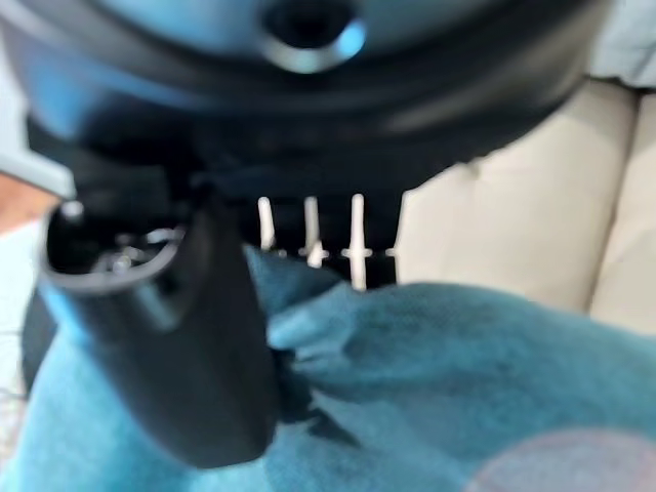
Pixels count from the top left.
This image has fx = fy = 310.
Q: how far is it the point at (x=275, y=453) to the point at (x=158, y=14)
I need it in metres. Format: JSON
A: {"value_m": 0.111}
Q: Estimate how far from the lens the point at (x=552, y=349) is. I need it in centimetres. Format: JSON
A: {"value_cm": 9.9}
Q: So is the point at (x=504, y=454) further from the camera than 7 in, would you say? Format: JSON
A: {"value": false}
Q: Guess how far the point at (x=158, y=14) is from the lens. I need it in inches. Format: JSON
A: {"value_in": 1.5}
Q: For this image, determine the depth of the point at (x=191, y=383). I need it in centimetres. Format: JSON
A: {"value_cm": 7.0}
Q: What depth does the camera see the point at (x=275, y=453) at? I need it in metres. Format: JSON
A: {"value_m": 0.099}
